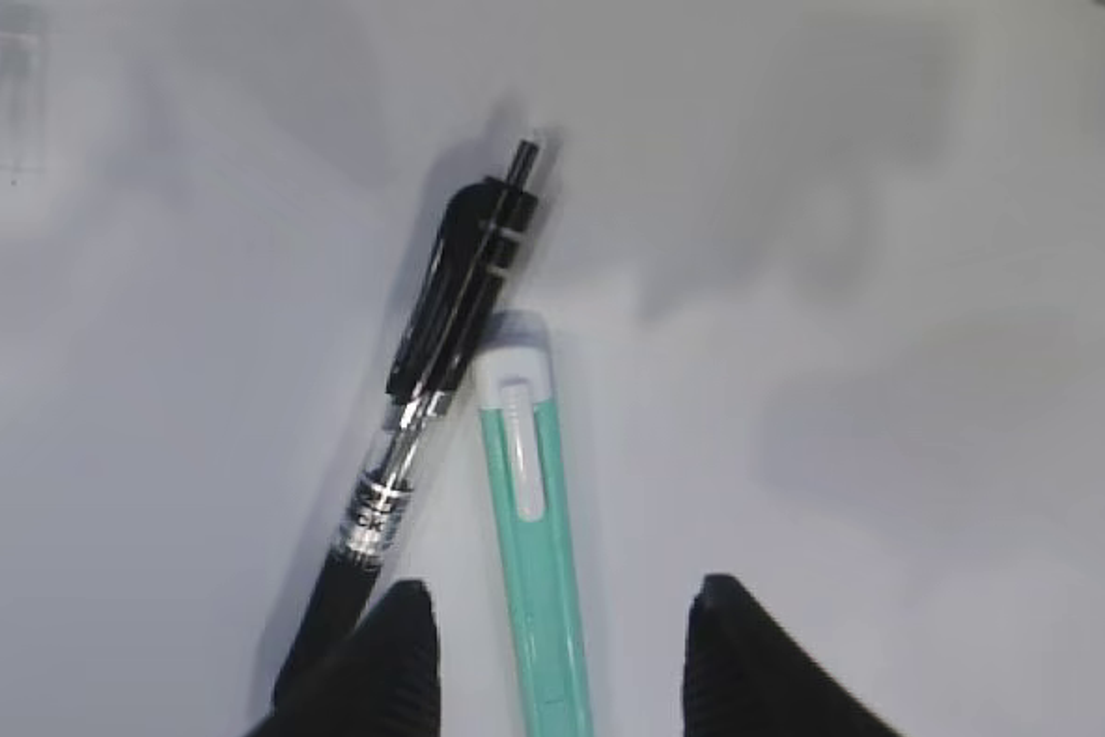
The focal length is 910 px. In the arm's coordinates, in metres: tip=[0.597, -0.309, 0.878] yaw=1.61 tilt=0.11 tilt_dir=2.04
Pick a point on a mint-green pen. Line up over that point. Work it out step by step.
Mint-green pen: pixel (512, 368)
Spot straight below the gripper: (519, 414)
Error right in the picture ≈ -0.002 m
Error up in the picture ≈ 0.009 m
Picture right, in the arm's axes = (cos(yaw), sin(yaw)) = (cos(1.61), sin(1.61)) = (-0.039, 0.999)
Picture up, in the arm's axes = (-sin(yaw), cos(yaw)) = (-0.999, -0.039)
Move = error right × picture right + error up × picture up = -0.002 × (-0.039, 0.999) + 0.009 × (-0.999, -0.039) = (-0.009, -0.002) m
New position = tip + move = (0.597, -0.309) + (-0.009, -0.002) = (0.588, -0.311) m
Length of the move = √((-0.009)² + (-0.002)²) = 0.009 m
Lined up before the move (within 0.02 m)? 0.009 < 0.02, so yes
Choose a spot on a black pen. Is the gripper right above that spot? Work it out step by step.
Black pen: pixel (486, 219)
Spot straight below the gripper: (519, 414)
Error right in the picture ≈ -0.006 m
Error up in the picture ≈ 0.038 m
Picture right, in the arm's axes = (cos(yaw), sin(yaw)) = (cos(1.61), sin(1.61)) = (-0.039, 0.999)
Picture up, in the arm's axes = (-sin(yaw), cos(yaw)) = (-0.999, -0.039)
Move = error right × picture right + error up × picture up = -0.006 × (-0.039, 0.999) + 0.038 × (-0.999, -0.039) = (-0.038, -0.007) m
New position = tip + move = (0.597, -0.309) + (-0.038, -0.007) = (0.559, -0.316) m
Length of the move = √((-0.038)² + (-0.007)²) = 0.039 m
Lined up (within 0.02 m)? 0.039 ≥ 0.02, so no
